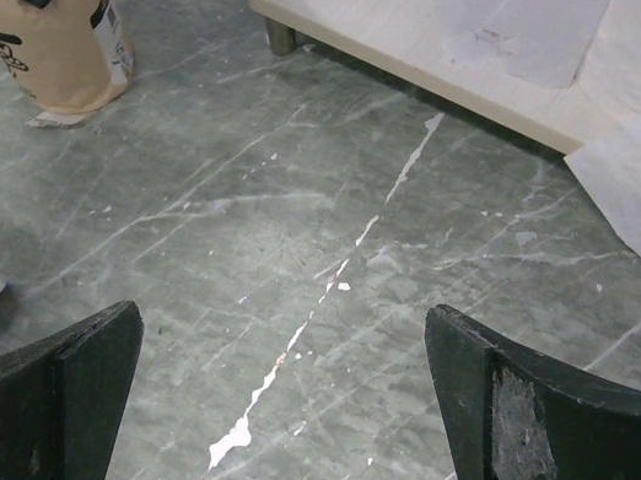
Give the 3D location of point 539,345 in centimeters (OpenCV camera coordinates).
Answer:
(14.7, 7.1, 32.6)

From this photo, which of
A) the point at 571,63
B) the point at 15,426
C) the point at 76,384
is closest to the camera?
the point at 15,426

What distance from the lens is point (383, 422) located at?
0.309 metres

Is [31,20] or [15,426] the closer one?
[15,426]

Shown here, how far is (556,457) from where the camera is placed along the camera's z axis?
78mm

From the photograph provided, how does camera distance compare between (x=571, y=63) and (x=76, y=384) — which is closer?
(x=76, y=384)

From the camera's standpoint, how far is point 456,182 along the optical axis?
384mm

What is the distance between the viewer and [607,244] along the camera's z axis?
354 mm

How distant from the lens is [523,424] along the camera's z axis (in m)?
0.089

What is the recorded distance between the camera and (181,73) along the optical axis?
0.452m

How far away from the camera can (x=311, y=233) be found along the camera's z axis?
1.218 feet

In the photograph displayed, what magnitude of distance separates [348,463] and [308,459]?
0.082ft

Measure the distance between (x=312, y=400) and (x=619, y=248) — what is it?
0.802 feet

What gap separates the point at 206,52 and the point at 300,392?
12.93 inches

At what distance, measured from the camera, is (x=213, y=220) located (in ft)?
1.252

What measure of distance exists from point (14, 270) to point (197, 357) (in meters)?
0.172

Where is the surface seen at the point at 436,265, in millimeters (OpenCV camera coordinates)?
(84, 19, 354)
